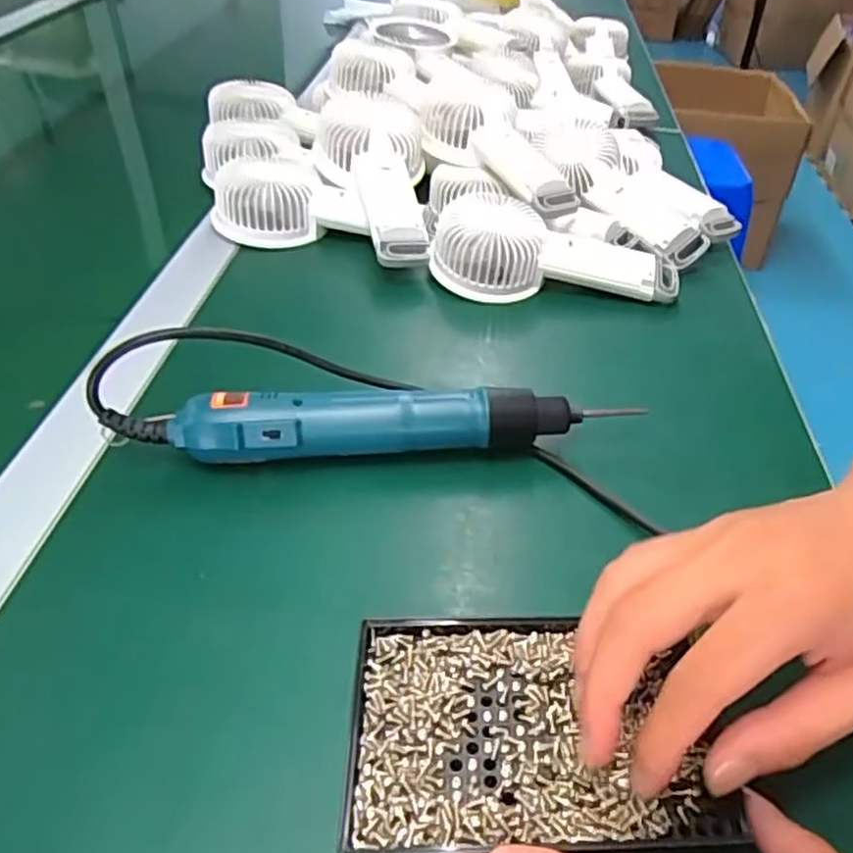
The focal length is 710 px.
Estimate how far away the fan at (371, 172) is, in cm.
55.1
